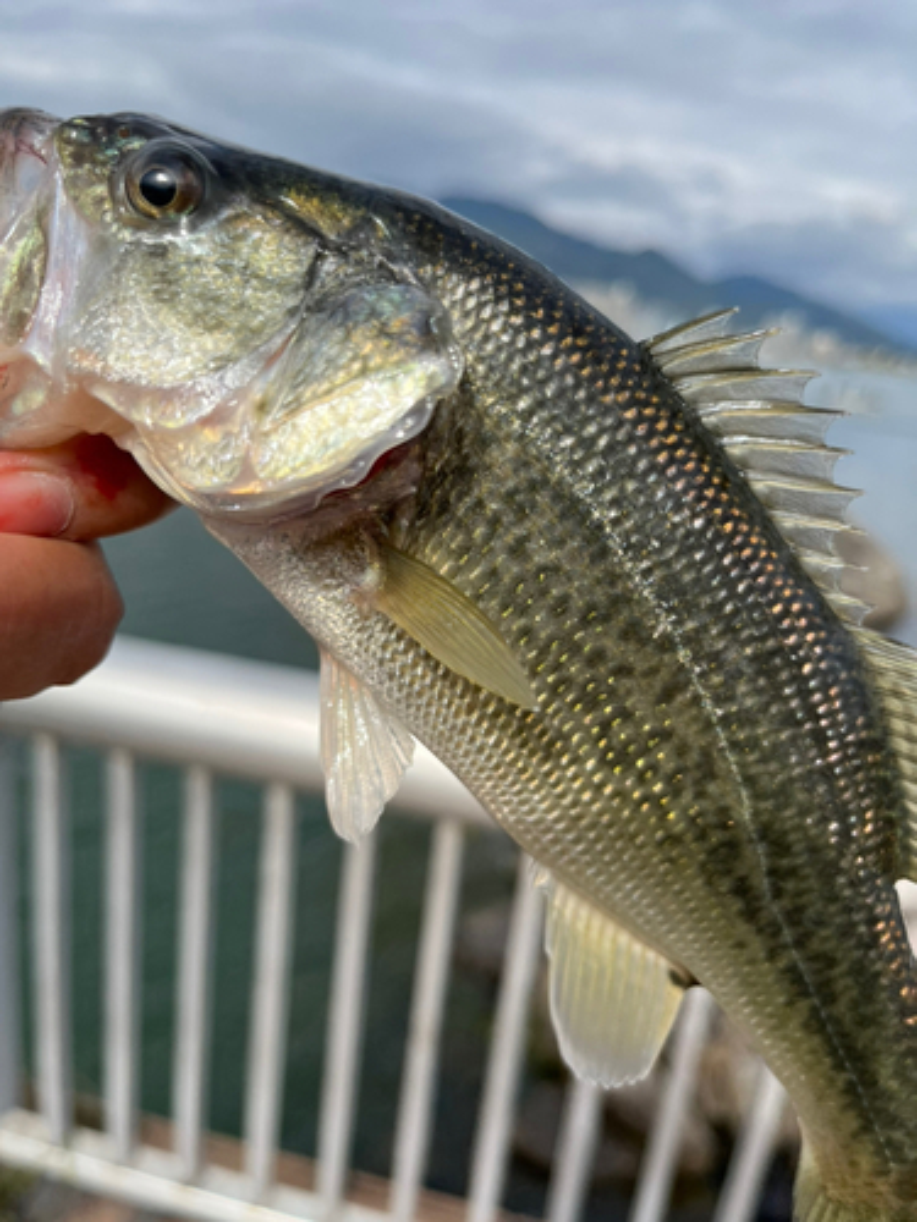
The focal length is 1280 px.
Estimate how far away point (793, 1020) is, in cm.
116.3
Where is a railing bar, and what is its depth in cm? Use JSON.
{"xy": [270, 986], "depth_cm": 216.9}
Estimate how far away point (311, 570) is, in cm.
106.7
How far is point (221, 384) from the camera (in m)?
1.041
